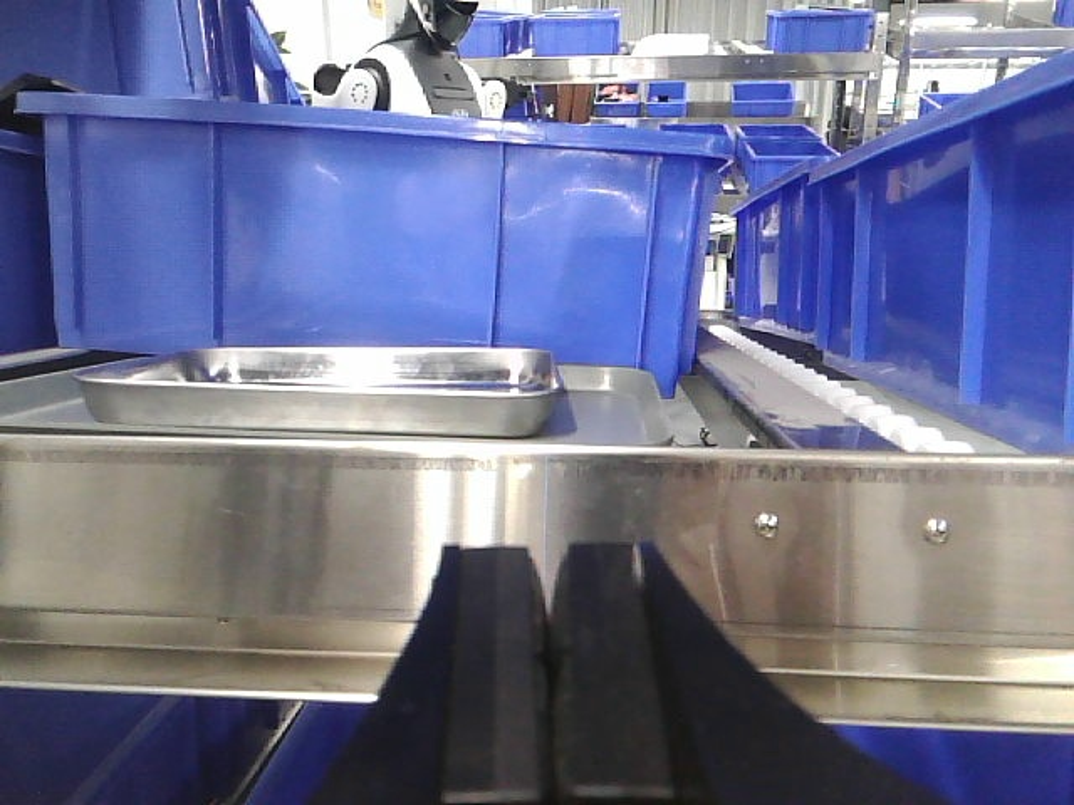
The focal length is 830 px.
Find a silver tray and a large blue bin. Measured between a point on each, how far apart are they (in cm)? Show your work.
Silver tray: at (255, 401), depth ≈ 36.0 cm
Large blue bin: at (229, 225), depth ≈ 55.3 cm
Gap across the image ≈ 13.8 cm
Depth gap = 55.3 - 36.0 = 19.3 cm
Distance = √(gap across the image² + depth gap²) = √(13.8² + 19.3²) = 23.7 cm
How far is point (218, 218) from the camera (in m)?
0.55
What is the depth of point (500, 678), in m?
0.09
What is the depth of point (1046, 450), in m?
0.37
